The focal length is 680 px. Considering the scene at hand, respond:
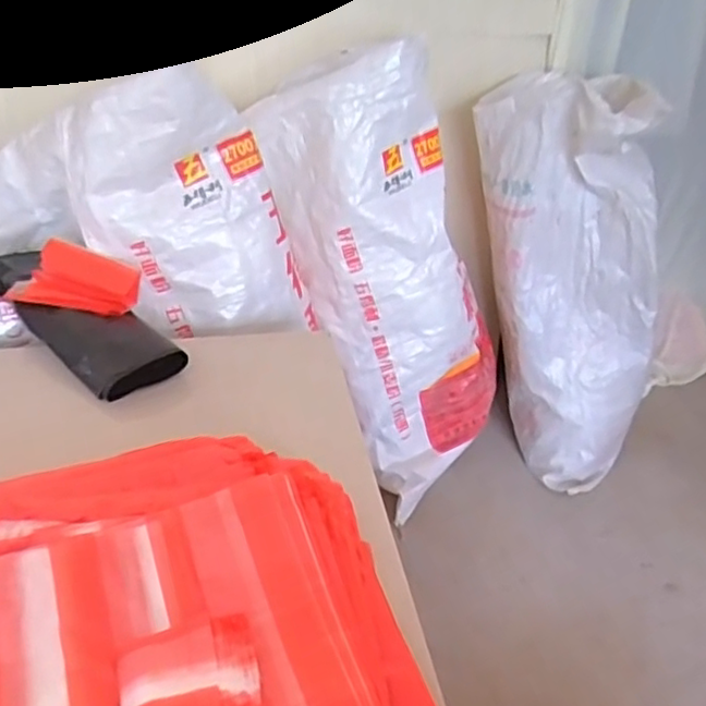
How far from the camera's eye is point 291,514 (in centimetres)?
52.5

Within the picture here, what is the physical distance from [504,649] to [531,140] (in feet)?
2.477

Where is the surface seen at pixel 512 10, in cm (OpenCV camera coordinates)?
(25.9, -55.7, 111.1)

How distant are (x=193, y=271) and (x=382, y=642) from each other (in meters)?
0.539

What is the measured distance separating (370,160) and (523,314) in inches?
15.33

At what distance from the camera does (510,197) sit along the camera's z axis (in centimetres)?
106.8

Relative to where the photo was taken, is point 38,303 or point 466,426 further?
point 466,426

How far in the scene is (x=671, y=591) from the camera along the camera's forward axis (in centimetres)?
107.4

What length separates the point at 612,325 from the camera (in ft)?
3.789

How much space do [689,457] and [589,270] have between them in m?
0.478

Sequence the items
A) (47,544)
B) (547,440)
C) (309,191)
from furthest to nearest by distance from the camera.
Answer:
1. (547,440)
2. (309,191)
3. (47,544)

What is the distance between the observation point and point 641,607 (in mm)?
1055

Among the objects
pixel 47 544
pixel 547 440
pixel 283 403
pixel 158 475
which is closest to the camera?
pixel 47 544

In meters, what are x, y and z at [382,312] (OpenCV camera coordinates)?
(0.046, -0.063, 1.051)

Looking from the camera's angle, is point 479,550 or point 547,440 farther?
point 547,440

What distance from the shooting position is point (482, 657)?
1.009m

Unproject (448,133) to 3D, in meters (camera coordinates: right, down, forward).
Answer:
(0.170, -0.391, 1.220)

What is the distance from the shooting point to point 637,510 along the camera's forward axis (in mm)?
1226

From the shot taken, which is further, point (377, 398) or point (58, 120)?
point (377, 398)

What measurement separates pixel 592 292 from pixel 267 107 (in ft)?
1.962

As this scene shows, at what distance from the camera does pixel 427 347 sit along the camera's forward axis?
109.4 cm

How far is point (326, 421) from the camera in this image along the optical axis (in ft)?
2.443

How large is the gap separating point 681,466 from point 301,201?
2.906 feet
